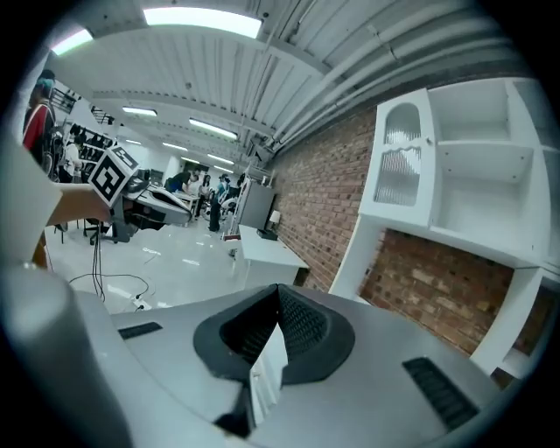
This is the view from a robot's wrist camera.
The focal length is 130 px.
**Question:** depth from camera for the spot at <239, 243>
I need it in meters.
**Answer:** 1.82

**Question:** depth from camera for the spot at <328, 227>
I need it in meters.
**Answer:** 1.17

**Question:** depth from camera for the spot at <280, 232>
I need it in meters.
**Answer:** 2.07

**Question:** depth from camera for the spot at <384, 173>
I need it in meters.
**Answer:** 0.48

**Question:** depth from camera for the spot at <300, 260>
I need it in meters.
**Answer:** 1.34

**Question:** depth from camera for the spot at <204, 151>
I need it in meters.
**Answer:** 4.10

